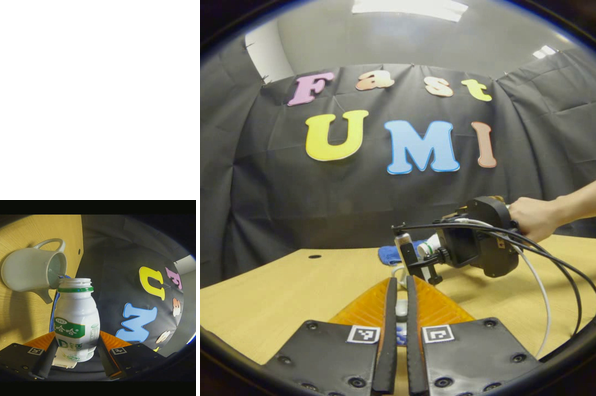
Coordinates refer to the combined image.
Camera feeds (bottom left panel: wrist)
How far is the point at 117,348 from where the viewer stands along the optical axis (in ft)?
0.25

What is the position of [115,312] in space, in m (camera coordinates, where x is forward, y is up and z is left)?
(0.501, -0.094, -0.112)

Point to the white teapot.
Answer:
[31,272]

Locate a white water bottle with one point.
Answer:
(76, 320)

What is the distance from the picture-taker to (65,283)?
8.1 centimetres

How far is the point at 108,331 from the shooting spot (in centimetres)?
48.1

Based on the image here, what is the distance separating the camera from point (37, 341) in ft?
0.24

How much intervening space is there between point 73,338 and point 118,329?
484 mm

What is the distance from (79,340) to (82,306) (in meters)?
0.05

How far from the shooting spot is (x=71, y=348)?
0.09 metres

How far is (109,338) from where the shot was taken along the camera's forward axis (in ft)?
0.37

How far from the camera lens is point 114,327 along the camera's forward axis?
49.3cm

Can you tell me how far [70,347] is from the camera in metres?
0.09

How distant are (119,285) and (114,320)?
25.3 cm

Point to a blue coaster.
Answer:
(53, 309)

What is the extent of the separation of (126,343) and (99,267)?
55.1 centimetres

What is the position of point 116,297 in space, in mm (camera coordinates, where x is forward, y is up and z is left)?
(518, 5, -122)

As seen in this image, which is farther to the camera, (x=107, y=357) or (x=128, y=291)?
(x=128, y=291)

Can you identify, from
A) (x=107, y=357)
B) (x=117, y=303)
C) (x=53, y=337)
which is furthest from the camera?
(x=117, y=303)

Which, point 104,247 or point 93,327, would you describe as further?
point 104,247
